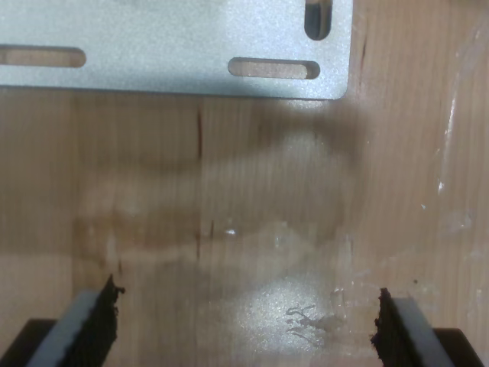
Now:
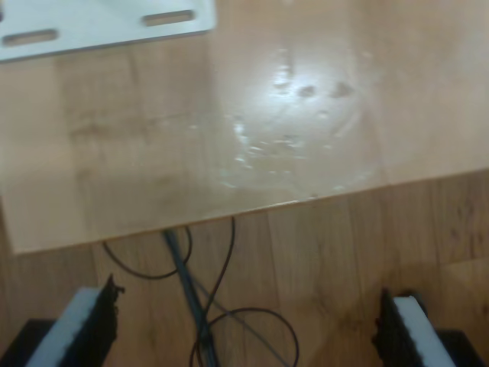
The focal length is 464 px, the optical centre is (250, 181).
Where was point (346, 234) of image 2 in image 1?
hidden
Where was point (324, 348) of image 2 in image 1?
out of view
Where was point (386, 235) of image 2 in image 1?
hidden
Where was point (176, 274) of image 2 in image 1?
hidden
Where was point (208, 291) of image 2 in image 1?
hidden
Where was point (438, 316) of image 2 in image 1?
out of view
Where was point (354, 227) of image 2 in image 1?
hidden
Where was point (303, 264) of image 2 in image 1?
hidden
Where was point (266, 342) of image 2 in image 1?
out of view
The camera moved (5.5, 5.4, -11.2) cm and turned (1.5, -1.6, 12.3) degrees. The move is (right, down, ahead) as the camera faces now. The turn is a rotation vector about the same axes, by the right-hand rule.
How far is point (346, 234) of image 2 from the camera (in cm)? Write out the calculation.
Same point in image 1: hidden, so can't triangulate
Depth ≈ 110.7 cm
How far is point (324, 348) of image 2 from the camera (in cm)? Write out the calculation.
Same point in image 1: out of view, so can't triangulate
Depth ≈ 112.9 cm
